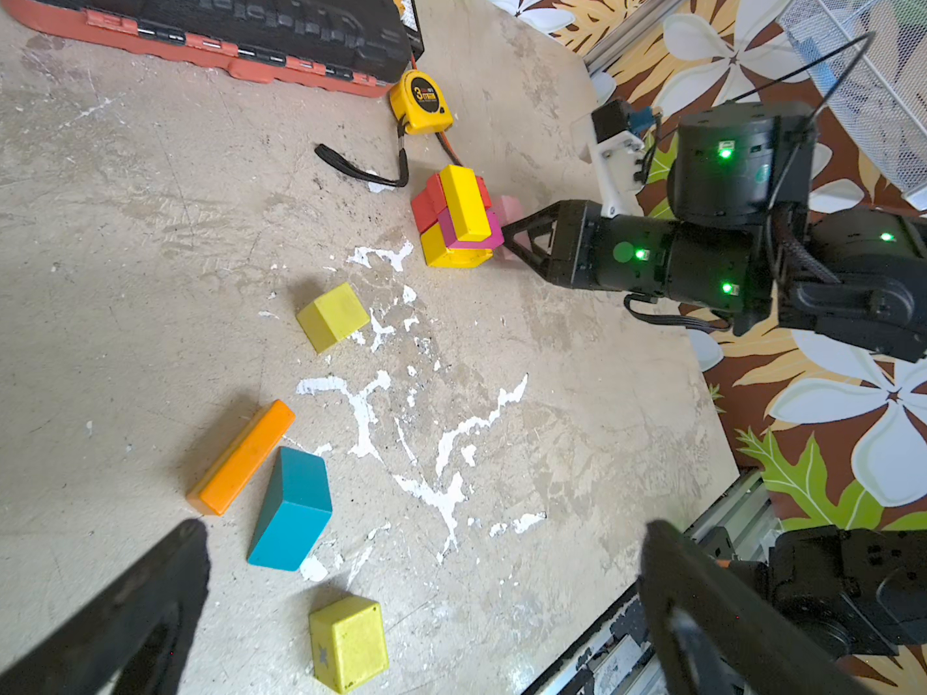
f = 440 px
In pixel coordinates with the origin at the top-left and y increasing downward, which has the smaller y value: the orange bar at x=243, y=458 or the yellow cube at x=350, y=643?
the orange bar
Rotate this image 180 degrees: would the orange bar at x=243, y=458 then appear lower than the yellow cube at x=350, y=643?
yes
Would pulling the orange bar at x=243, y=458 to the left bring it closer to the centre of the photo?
no
